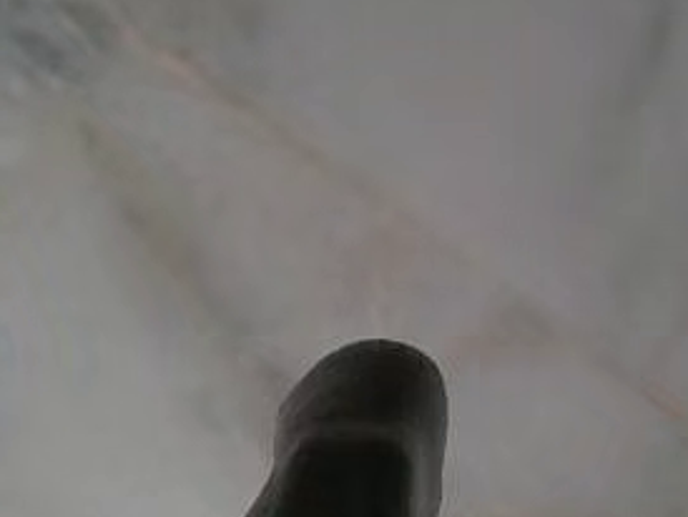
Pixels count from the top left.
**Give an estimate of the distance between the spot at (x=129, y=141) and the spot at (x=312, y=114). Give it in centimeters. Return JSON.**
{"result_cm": 12.2}

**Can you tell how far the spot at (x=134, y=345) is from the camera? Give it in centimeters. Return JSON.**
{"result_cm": 68.8}

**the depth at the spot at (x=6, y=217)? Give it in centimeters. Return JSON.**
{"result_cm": 70.8}

